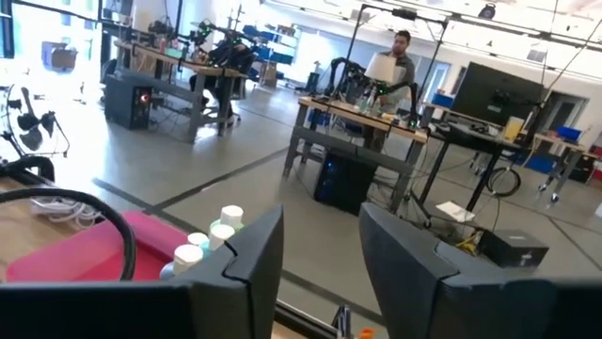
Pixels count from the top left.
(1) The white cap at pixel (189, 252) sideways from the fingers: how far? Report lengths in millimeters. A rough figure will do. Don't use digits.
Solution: Left: one hundred nineteen millimetres.
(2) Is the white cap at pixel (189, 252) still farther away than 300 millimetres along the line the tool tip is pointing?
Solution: No.
